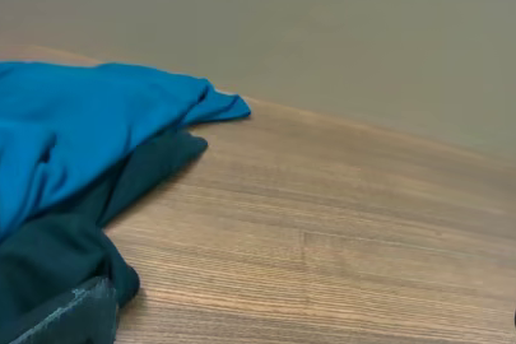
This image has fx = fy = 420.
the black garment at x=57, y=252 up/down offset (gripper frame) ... down: 3.6 in
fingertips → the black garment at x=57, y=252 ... 8.7 in
